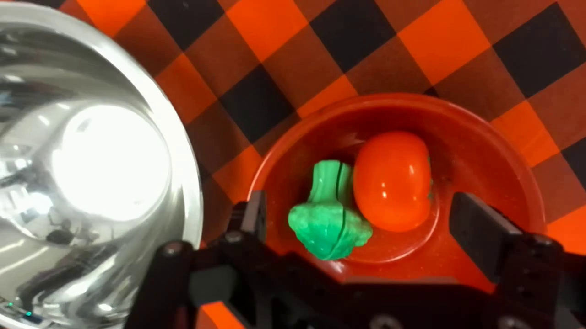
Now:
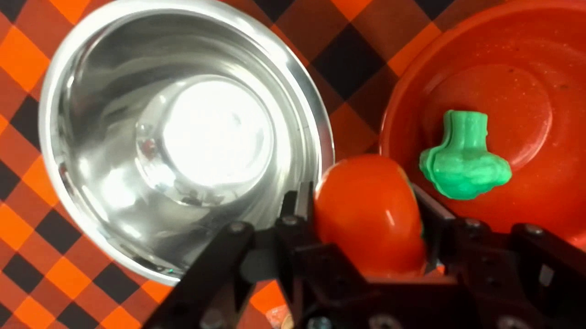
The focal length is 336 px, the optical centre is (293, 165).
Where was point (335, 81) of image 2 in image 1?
[243, 123]
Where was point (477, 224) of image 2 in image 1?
on the gripper
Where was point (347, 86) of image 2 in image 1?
[255, 131]
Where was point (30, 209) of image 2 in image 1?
out of view
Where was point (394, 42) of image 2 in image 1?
[305, 92]
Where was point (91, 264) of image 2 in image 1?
out of view
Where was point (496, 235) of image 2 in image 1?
on the gripper
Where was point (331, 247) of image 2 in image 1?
on the gripper
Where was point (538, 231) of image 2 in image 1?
on the gripper
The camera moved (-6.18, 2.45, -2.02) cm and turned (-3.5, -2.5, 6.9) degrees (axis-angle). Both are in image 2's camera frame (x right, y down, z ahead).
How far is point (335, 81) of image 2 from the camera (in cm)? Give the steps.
Same point in image 1: (243, 123)
Lens distortion: small
With the camera's turn undone = (243, 123) rotated by (3.5, 2.5, -6.9) degrees = (252, 108)
Parallax in x = 252 − 335 = -83 px
Pixels from centre = 252 − 293 = -41 px
Depth = (focal length × move right − pixels from centre × move ahead) / parallax = (336 × (-6.18) − (-41) × (-2.02)) / (-83) = (-2076.48 − 82.82) / (-83) = -2159.3 / (-83) = 26.0 cm
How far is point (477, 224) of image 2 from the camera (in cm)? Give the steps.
Same point in image 1: it moves with the camera, so can't triangulate
Depth ≈ 12.4 cm
